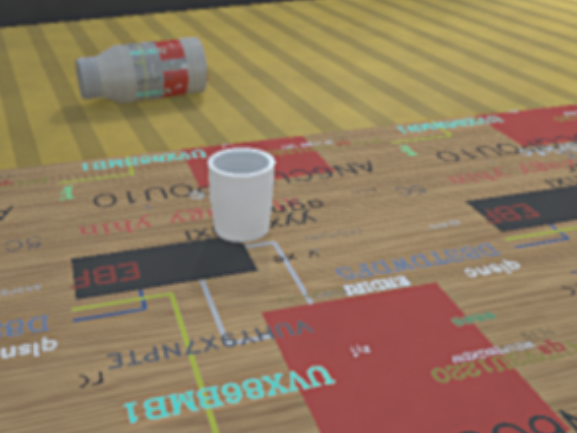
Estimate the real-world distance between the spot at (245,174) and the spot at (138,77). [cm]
21.5
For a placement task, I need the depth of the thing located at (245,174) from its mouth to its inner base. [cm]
3.4
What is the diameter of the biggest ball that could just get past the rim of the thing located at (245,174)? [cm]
2.8
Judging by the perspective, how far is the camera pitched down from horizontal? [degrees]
29
